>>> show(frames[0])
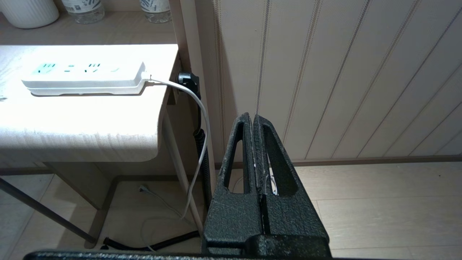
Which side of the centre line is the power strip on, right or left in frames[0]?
Left
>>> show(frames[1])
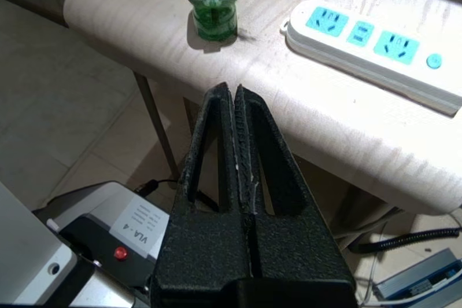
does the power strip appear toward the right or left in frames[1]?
Right
